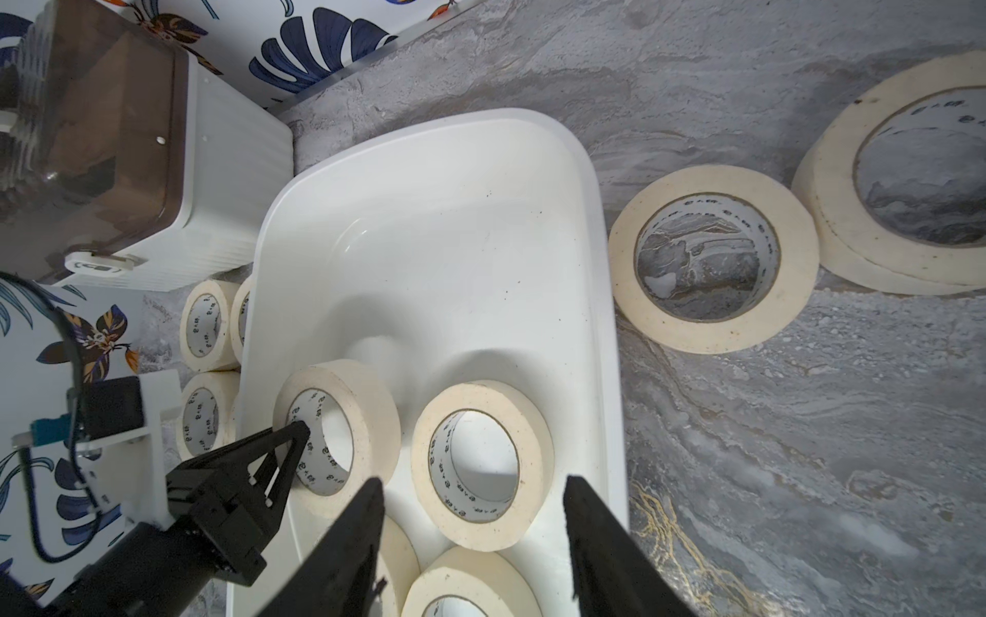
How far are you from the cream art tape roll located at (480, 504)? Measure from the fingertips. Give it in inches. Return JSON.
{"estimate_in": 9.0}

